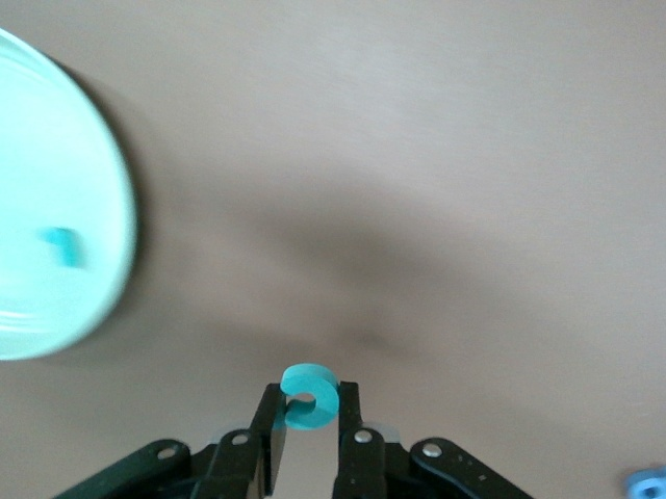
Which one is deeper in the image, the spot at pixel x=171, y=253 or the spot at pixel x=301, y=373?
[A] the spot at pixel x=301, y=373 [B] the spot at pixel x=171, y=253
[B]
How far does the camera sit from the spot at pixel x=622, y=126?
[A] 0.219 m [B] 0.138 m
[A]
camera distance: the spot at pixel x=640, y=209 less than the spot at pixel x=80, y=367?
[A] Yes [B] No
[A]
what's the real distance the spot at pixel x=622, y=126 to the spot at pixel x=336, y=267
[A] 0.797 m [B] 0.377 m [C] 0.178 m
[C]
